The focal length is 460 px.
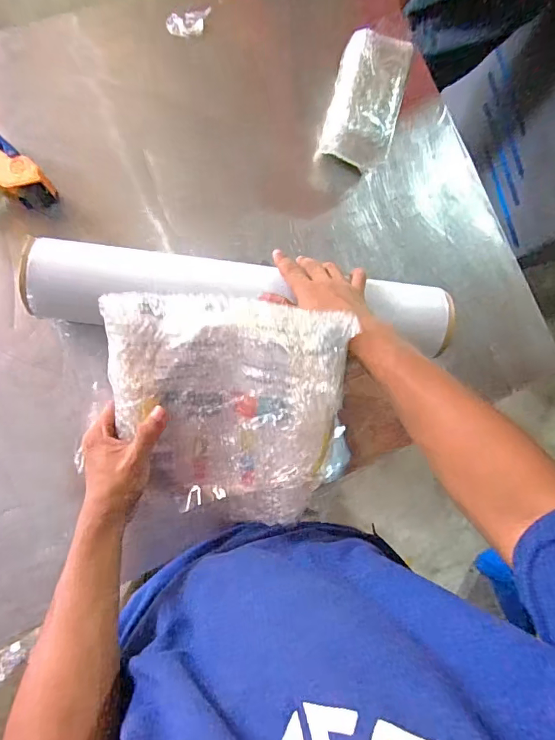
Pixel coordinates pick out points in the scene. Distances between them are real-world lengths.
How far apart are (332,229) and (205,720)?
1.922 ft

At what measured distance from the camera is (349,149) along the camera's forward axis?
24.41 inches

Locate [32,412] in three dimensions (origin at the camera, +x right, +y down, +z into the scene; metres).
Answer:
(-0.318, 0.055, 0.599)

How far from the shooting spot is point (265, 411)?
0.470 meters

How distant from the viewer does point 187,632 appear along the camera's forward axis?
1.302 ft

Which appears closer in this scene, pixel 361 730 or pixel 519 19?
pixel 361 730

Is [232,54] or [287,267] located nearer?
[287,267]

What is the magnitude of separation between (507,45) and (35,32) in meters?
0.966

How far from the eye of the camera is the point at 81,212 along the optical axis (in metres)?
0.654

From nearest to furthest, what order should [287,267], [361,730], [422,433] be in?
[361,730], [422,433], [287,267]

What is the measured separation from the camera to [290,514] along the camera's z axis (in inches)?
19.56

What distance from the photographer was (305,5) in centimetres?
69.8

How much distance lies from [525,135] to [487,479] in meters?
1.041

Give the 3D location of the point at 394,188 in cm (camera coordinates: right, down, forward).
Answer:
(17.4, -27.1, 69.0)

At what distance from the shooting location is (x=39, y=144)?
649mm

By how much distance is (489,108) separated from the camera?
113.4cm

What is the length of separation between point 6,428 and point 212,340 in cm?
33.1

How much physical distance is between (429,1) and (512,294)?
62.5cm

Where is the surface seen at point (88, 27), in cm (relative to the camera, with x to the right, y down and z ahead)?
(-26.5, -47.9, 64.7)

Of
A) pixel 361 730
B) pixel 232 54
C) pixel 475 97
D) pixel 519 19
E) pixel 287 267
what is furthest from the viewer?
pixel 475 97

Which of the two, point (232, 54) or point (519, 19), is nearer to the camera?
point (232, 54)

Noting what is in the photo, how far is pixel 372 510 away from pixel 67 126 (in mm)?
1238

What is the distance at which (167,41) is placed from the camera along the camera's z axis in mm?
662
